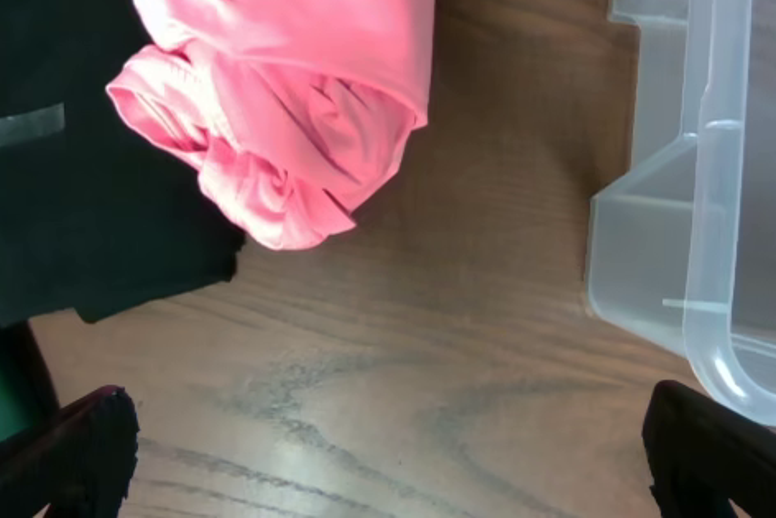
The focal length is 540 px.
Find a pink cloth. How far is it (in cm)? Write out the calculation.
Position in the image: (273, 91)
Edge pixels: (123, 71), (428, 92)
Span in the image = √((428 − 123)² + (92 − 71)²) = 306 px
Real span ≈ 14.4 cm
Distance from the camera = focal length × real span / span in the image = 540 × 14.4 / 306 = 25.4 cm
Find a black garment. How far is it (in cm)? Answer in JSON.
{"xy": [96, 235], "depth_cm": 25.0}
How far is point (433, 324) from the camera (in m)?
0.288
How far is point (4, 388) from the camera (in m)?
0.250
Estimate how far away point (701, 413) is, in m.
0.079
